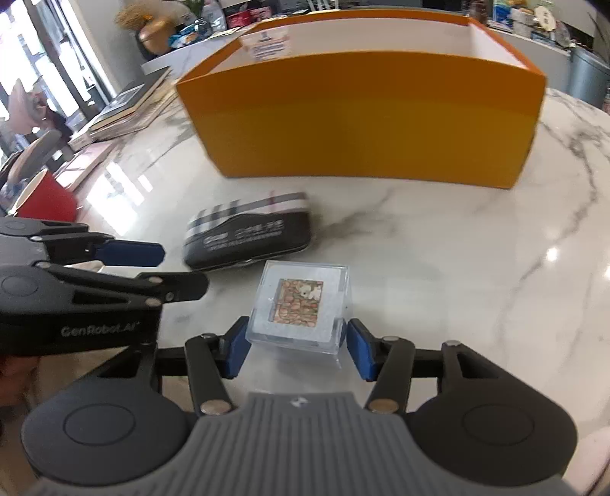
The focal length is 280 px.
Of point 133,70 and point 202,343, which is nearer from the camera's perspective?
point 202,343

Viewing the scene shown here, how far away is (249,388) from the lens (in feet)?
0.540

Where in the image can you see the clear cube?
(301, 305)

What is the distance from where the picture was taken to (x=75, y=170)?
1.328 feet

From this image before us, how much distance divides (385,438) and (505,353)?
14.8cm

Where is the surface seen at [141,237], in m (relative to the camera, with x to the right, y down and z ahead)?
(-0.167, -0.021, 0.267)

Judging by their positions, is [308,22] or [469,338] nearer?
[469,338]

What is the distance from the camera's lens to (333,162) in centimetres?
23.5

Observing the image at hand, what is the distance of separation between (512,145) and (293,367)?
0.751 feet

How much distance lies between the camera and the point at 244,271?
21.3 centimetres

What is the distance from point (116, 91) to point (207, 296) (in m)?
2.680

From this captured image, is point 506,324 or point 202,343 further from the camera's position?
point 506,324

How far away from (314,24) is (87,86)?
281.7cm

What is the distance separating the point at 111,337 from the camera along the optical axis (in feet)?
0.287

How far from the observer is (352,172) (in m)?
0.240

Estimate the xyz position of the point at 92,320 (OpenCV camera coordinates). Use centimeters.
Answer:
(-7.4, 2.2, 8.0)

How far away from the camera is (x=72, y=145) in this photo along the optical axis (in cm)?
46.8

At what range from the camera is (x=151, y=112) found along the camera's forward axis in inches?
18.06
